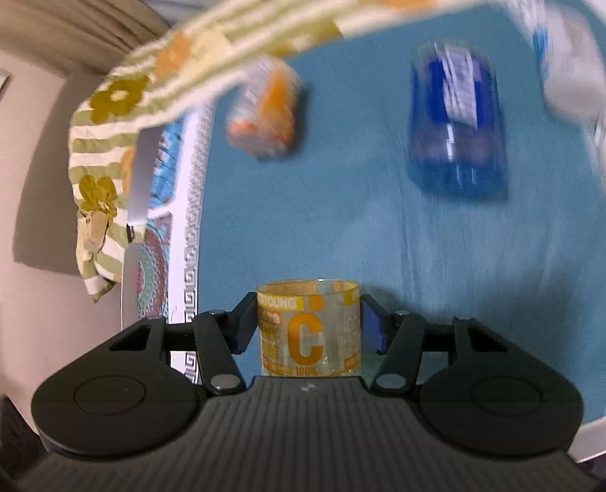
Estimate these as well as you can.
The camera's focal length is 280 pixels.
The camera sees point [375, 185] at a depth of 21.7 cm.
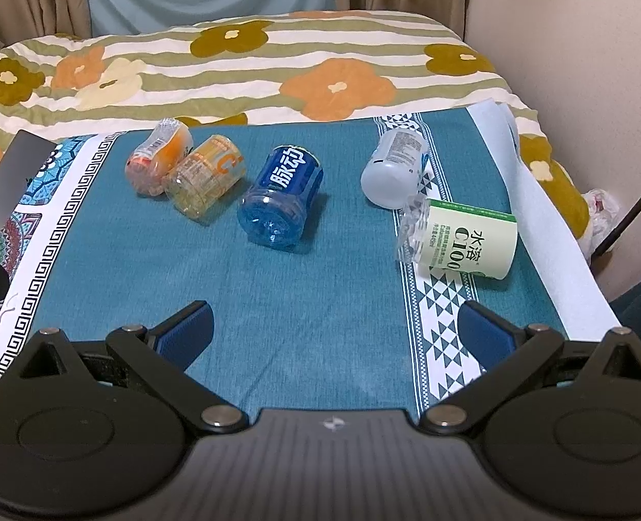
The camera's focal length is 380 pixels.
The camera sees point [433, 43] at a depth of 103.2 cm.
